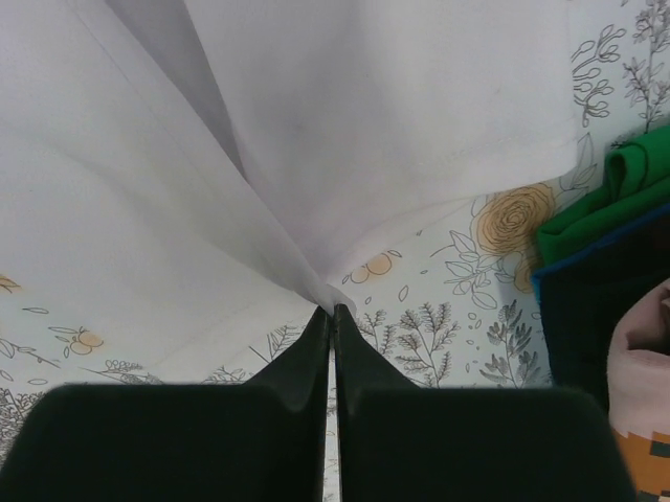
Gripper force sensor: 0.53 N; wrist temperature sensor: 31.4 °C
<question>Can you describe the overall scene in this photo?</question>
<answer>A black gripper at the bottom is closed on the tip of a thin, pale fabric. The fabric spreads over a white surface printed with plants and flowers. Along the right side are more folded fabrics in green, black and pink.</answer>
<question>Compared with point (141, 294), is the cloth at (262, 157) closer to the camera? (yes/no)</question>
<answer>yes</answer>
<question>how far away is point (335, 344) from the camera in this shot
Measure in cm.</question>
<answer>approximately 10.3 centimetres</answer>
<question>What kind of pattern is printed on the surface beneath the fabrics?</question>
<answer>It has a botanical pattern of line-drawn leaves and stems with some orange-tan flowers.</answer>
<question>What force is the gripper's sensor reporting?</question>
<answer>0.53 N</answer>
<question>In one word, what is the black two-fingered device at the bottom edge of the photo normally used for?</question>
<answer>Gripping</answer>
